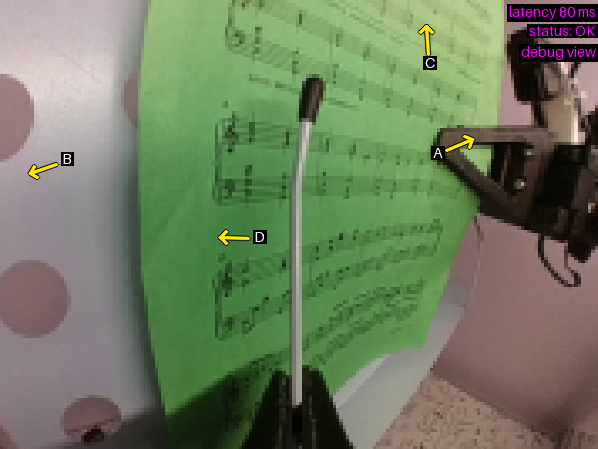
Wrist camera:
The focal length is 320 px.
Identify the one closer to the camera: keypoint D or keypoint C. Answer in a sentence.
For keypoint D versus keypoint C, closer to the camera is keypoint D.
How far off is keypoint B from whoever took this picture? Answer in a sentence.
Keypoint B lies at roughly 60 mm from the camera.
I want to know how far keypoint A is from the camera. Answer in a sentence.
Keypoint A lies at roughly 164 mm from the camera.
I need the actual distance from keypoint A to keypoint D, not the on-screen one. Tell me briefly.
Straight-line distance, keypoint A to keypoint D: 154 mm.
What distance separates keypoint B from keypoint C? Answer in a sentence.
Keypoint B and keypoint C sit about 174 mm from each other.
